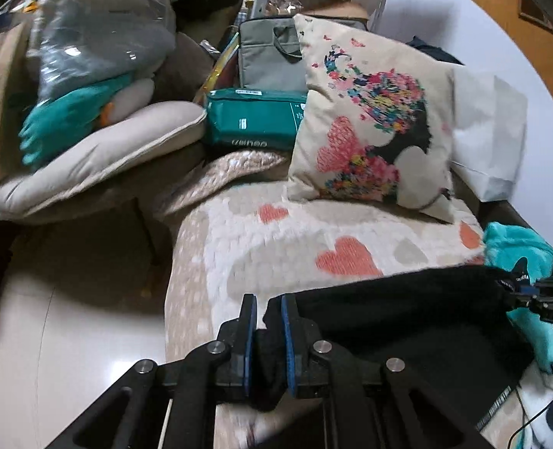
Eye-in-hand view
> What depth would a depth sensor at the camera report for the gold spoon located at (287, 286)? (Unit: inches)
No gold spoon visible
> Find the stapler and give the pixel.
Not in frame
